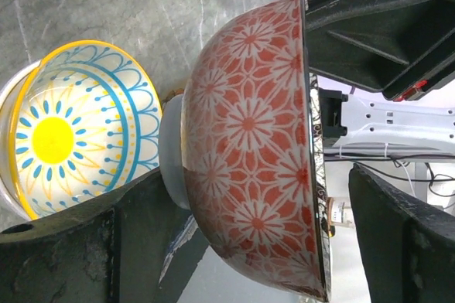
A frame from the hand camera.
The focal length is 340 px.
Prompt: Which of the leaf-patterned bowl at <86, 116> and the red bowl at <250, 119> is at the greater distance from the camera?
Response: the leaf-patterned bowl

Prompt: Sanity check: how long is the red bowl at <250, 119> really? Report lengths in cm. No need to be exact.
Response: 9 cm

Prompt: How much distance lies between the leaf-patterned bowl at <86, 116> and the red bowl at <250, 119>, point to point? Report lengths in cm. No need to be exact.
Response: 19 cm

